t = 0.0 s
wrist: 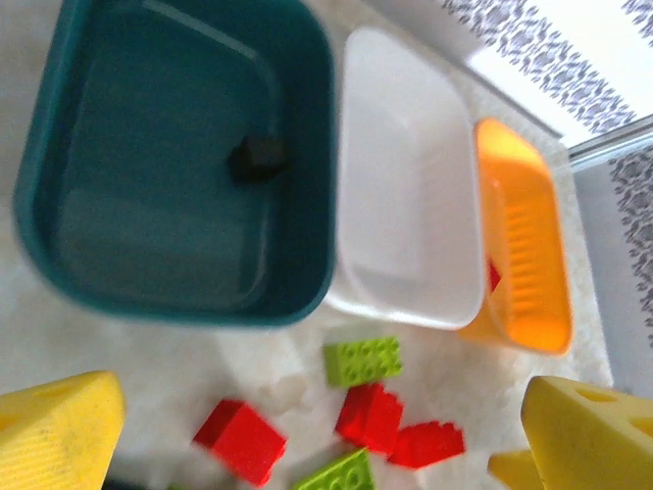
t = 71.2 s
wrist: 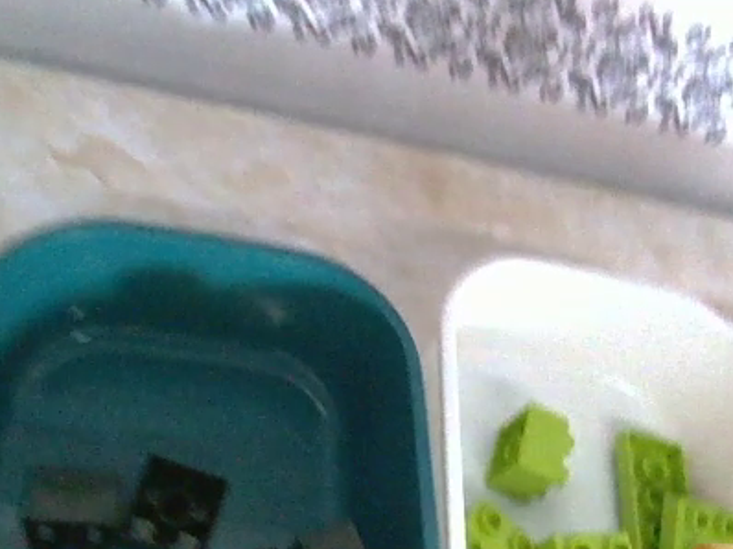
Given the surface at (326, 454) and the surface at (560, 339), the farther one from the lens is the surface at (560, 339).
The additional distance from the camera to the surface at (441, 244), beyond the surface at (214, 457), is 0.12 meters.
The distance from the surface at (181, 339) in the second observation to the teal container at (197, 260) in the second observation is 0.05 meters.
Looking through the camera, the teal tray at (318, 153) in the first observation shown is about 0.28 meters away.
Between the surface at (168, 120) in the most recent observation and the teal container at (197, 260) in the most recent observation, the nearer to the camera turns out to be the teal container at (197, 260) in the most recent observation.
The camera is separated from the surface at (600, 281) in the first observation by 0.72 meters.
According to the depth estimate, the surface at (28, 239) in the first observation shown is 0.16 meters from the camera.
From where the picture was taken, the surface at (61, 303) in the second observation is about 0.28 meters away.
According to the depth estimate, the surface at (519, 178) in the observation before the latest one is 0.50 meters from the camera.
